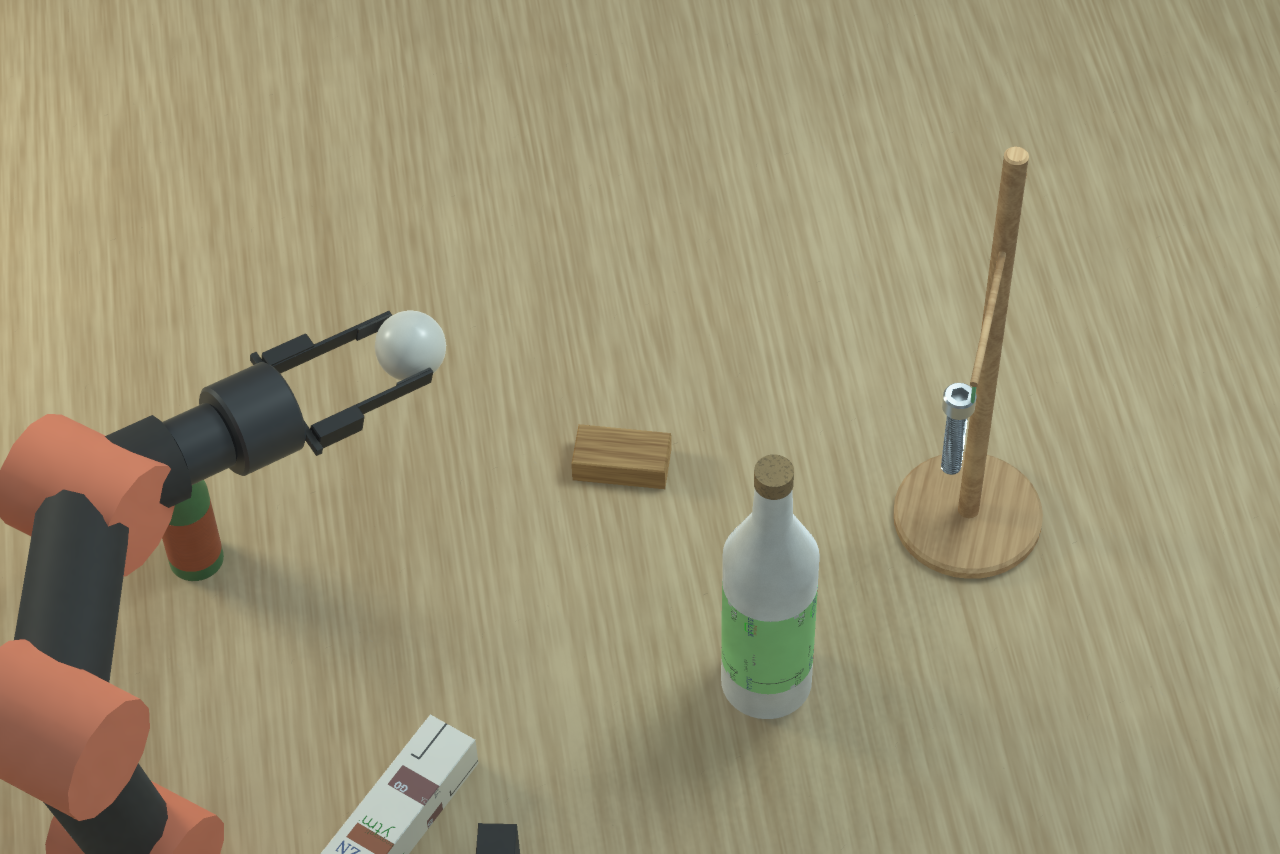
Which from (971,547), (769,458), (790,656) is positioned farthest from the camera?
(971,547)

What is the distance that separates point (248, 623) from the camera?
237.8cm

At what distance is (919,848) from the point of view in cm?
224.0

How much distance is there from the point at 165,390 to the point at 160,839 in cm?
56.7

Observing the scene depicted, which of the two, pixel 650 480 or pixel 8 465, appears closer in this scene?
pixel 8 465

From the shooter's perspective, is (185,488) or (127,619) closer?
(185,488)

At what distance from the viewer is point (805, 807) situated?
226.4 centimetres

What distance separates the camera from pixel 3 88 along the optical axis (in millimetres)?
2755

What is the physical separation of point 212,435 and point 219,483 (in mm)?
354

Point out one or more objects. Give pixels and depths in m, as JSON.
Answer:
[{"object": "bolt", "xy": [955, 425], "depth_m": 2.105}, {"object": "ball", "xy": [409, 344], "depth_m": 2.193}]

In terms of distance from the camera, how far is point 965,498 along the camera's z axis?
94.16 inches

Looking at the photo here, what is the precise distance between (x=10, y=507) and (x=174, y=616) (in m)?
0.330

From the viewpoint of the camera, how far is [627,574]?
2.401m

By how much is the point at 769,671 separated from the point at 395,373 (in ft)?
1.263

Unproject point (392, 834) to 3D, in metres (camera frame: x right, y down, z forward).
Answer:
(-0.196, 0.323, 2.211)

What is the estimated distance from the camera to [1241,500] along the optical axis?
2436 millimetres

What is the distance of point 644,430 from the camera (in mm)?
2492

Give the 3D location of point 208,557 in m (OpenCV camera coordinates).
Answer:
(-0.369, 0.112, 2.386)
